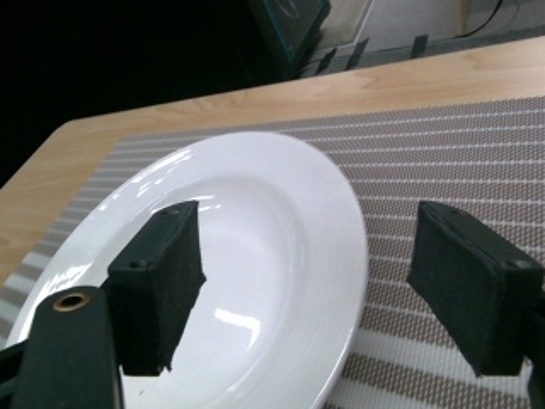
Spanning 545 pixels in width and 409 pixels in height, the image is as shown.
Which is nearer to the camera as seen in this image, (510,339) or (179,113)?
(510,339)

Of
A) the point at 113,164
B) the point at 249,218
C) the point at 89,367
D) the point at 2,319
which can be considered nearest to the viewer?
the point at 89,367

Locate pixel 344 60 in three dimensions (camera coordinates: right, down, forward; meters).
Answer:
(0.296, -0.587, 1.501)

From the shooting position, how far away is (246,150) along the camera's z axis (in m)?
0.233

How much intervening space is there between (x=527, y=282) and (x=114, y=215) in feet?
0.799

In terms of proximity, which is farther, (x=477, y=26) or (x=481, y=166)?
(x=477, y=26)

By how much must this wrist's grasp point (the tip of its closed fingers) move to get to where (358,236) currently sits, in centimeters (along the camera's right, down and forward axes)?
(2.6, 0.7, 4.2)

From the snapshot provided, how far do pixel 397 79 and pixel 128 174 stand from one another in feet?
0.826

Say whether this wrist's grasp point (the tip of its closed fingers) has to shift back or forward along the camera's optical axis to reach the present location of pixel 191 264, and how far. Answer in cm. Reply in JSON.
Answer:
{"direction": "back", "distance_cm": 2.1}

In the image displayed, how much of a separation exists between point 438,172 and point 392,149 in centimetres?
3.5

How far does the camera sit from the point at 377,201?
20.9cm

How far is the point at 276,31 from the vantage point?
1.391 meters

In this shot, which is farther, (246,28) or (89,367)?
(246,28)

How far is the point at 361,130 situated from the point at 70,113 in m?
1.194

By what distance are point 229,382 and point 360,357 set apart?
64mm

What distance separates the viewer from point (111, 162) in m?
0.384

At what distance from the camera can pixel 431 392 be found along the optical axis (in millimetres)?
141

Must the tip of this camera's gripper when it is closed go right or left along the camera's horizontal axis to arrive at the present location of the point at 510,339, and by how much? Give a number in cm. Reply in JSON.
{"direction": "right", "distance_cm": 3.4}

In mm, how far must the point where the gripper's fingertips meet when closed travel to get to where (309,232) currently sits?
64

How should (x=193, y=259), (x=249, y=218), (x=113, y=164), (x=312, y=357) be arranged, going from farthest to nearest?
(x=113, y=164) > (x=249, y=218) > (x=312, y=357) > (x=193, y=259)

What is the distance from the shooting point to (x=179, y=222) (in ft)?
0.287

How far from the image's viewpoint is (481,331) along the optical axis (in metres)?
0.071

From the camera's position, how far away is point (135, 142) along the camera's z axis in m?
0.391

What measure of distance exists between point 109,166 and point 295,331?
1.006 feet

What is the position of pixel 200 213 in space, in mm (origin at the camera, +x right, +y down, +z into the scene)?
(-48, 6, 248)

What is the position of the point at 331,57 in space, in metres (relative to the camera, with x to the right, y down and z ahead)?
(0.250, -0.624, 1.559)

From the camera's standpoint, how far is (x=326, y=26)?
175.1cm
